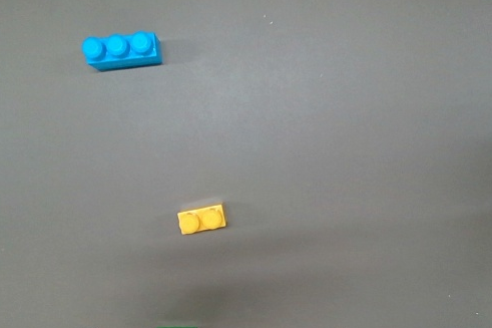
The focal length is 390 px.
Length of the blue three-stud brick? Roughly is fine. The physical length of the blue three-stud brick comes to roughly 10 cm.
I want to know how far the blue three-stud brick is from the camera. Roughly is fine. The blue three-stud brick lies at roughly 50 cm from the camera.
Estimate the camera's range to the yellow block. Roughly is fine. The camera sees the yellow block at a depth of 54 cm.
